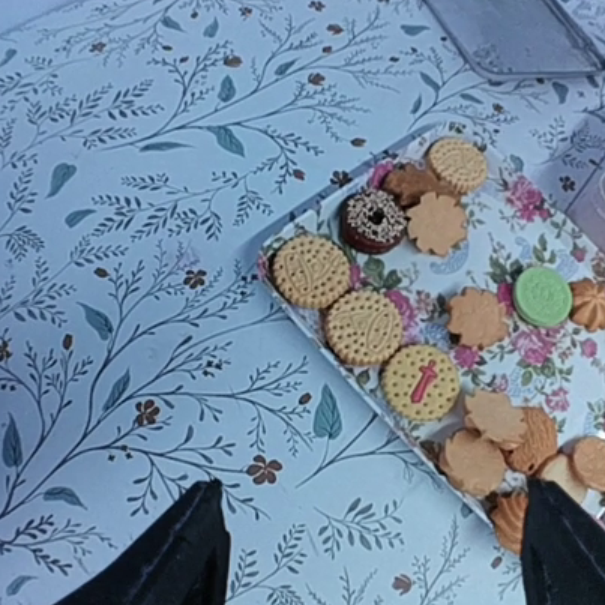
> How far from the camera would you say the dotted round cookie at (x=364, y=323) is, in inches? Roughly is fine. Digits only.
12
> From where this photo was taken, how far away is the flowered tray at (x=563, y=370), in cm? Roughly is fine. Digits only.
33
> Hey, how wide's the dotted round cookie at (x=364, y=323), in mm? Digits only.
47
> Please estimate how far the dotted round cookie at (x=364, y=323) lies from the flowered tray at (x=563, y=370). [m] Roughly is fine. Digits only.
0.14
